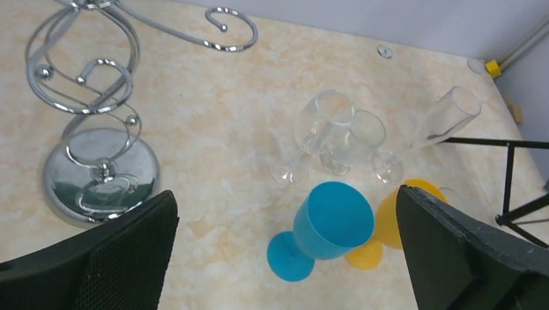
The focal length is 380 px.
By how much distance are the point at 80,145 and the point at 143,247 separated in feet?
1.544

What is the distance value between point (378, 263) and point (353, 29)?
537 mm

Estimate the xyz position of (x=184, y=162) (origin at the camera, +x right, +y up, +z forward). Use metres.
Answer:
(-0.136, -0.011, 0.585)

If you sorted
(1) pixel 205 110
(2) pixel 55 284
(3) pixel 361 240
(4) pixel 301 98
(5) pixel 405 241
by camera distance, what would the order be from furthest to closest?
(4) pixel 301 98 > (1) pixel 205 110 > (3) pixel 361 240 > (5) pixel 405 241 > (2) pixel 55 284

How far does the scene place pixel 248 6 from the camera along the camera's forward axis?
78.2 cm

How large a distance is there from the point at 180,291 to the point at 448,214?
449 millimetres

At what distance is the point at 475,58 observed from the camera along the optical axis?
1004mm

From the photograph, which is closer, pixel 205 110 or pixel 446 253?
pixel 446 253

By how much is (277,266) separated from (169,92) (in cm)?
33.1

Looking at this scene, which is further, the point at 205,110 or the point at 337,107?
the point at 205,110

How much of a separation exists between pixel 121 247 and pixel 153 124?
52.8 cm

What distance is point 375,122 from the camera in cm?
60.2

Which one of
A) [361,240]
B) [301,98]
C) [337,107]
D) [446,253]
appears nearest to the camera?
[446,253]

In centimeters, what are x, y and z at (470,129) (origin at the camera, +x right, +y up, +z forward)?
(44.7, 6.0, 84.6)

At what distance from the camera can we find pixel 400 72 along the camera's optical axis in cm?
86.6

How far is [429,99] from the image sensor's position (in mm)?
852

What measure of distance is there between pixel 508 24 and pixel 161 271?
3.477 feet

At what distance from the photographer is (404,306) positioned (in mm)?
582

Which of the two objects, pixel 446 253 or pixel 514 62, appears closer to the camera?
pixel 446 253

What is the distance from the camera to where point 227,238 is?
549 mm

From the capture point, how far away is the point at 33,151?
52.3 centimetres

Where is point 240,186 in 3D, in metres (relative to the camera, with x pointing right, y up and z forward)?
(-0.053, -0.048, 0.595)

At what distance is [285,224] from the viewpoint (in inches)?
23.11
